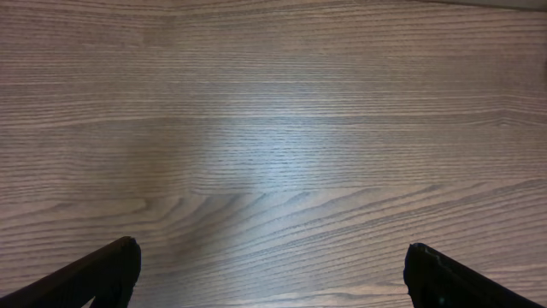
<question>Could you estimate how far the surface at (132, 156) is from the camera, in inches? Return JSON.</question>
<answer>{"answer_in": 11.9}</answer>
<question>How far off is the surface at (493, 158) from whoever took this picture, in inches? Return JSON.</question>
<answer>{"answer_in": 15.4}</answer>
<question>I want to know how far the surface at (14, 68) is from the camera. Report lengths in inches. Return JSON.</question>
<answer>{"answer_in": 11.3}</answer>
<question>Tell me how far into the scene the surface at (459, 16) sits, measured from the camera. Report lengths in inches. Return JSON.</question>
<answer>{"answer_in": 15.6}</answer>
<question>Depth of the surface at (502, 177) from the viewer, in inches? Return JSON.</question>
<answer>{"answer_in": 15.5}</answer>
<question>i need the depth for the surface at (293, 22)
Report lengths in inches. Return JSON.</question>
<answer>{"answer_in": 13.7}</answer>
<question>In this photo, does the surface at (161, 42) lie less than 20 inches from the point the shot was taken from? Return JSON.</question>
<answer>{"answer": true}</answer>
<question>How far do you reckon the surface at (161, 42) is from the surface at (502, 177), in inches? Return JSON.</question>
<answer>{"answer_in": 19.3}</answer>
